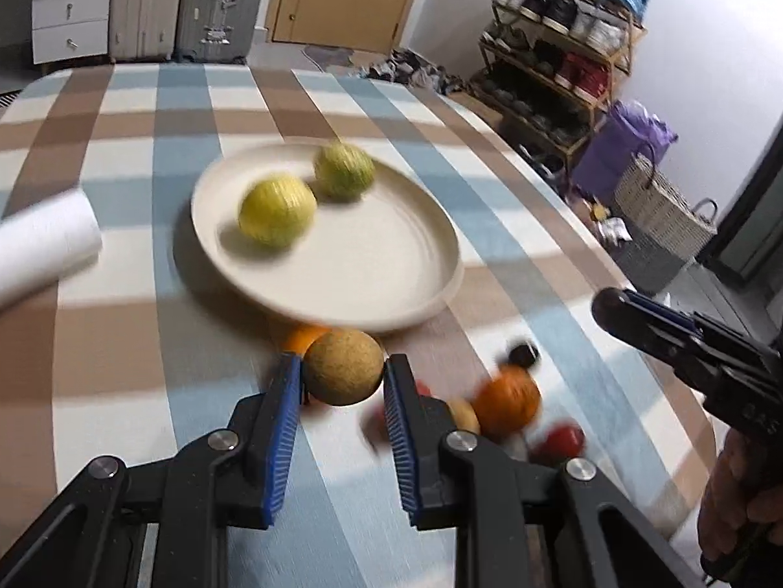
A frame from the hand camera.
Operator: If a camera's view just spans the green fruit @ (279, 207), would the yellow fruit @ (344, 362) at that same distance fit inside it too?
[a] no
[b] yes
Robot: b
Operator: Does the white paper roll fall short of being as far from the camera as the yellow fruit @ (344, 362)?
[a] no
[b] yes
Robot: a
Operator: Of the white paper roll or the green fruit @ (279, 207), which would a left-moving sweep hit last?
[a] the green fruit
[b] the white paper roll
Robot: b
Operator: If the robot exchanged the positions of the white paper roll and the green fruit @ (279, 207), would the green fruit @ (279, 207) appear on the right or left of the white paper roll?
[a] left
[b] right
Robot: a
